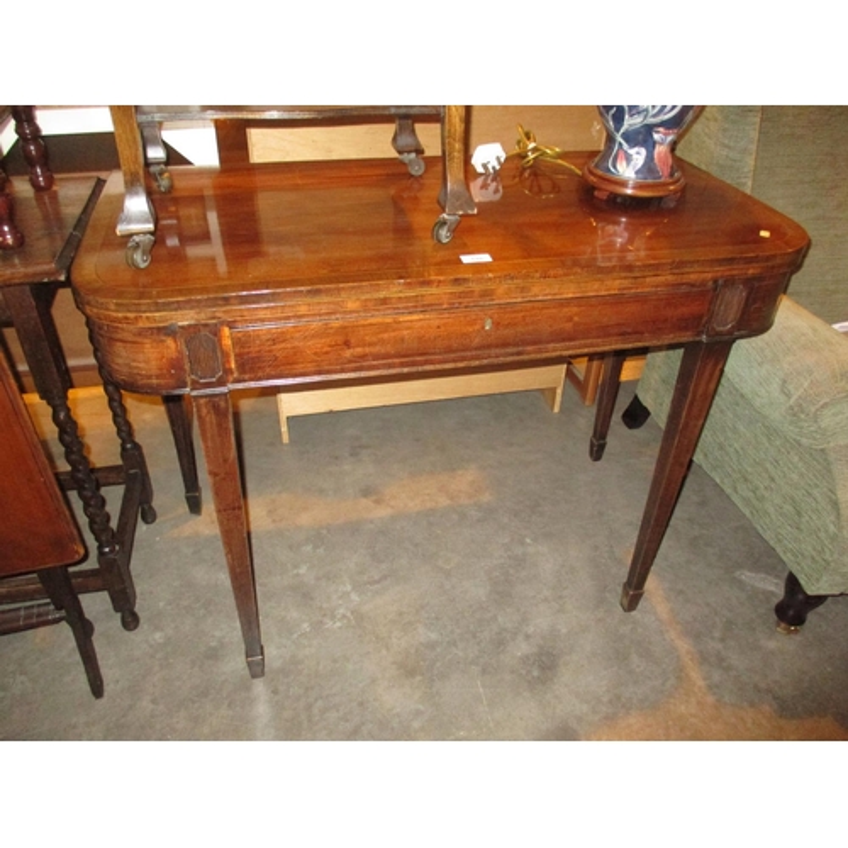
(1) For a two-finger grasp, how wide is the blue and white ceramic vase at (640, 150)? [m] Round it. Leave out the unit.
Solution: 0.16
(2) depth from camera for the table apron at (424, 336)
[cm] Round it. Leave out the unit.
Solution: 119
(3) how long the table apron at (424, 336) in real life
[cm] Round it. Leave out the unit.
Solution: 84
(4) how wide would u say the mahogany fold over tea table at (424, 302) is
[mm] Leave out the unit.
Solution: 889
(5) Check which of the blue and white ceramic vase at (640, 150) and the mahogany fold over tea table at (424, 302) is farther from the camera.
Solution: blue and white ceramic vase
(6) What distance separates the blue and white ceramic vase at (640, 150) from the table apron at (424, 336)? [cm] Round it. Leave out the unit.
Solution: 43
